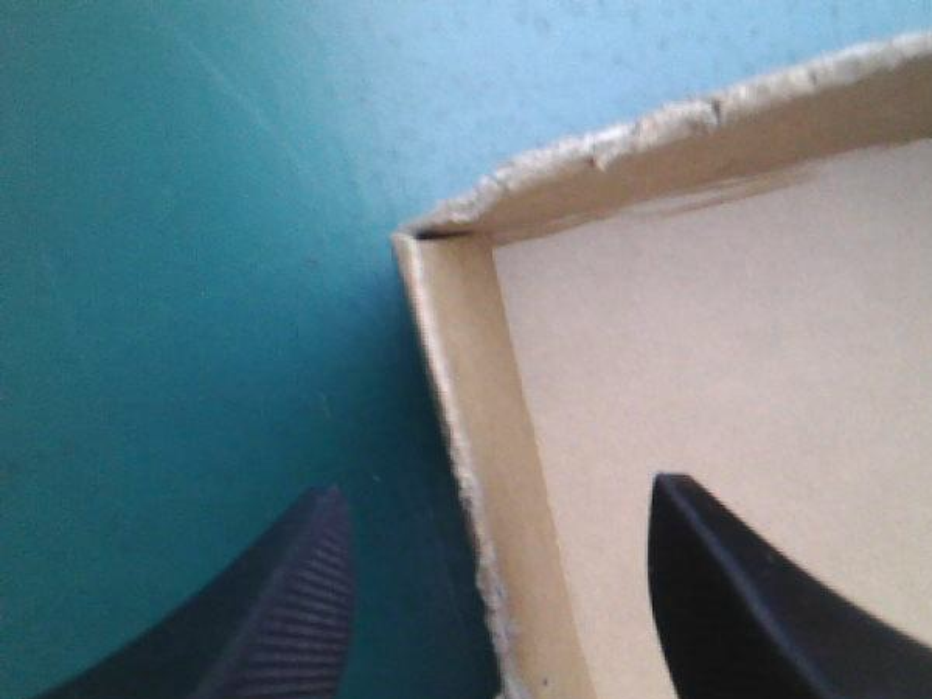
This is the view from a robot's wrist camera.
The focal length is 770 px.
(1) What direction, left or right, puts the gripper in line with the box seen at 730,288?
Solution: Right
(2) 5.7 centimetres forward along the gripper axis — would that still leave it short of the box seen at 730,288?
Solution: Yes
